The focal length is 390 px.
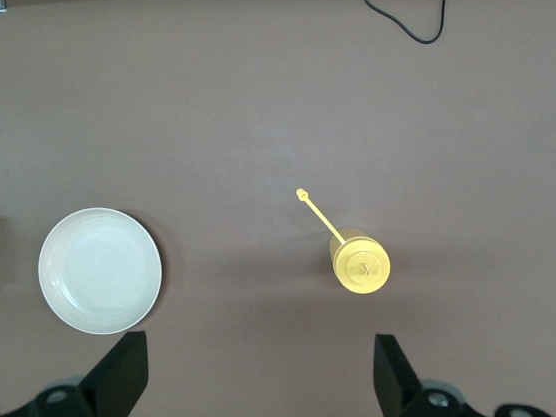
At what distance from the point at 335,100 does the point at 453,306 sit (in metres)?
0.365

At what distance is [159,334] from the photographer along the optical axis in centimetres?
62.7

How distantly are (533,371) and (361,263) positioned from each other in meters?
0.385

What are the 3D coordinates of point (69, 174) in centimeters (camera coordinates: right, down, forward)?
(-33.6, -5.5, 62.9)

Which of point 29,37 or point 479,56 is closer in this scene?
point 479,56

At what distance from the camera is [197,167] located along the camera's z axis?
0.611 m

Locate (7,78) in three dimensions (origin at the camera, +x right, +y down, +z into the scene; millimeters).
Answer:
(-439, -211, 631)

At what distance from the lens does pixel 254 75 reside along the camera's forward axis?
1.963 ft

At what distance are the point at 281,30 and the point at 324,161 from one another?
0.700 feet

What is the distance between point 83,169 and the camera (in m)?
0.627

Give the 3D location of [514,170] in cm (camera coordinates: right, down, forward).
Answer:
(35.8, -5.8, 57.0)

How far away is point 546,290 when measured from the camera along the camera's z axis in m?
0.573

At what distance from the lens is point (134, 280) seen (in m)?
0.620

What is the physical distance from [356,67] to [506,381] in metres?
0.535

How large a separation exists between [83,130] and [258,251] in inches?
13.45

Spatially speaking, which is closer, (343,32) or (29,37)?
(343,32)

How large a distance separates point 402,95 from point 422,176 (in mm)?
127

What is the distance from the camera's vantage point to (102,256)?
2.045 feet

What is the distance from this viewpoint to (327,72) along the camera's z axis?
58.9cm

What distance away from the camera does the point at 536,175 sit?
22.34 inches
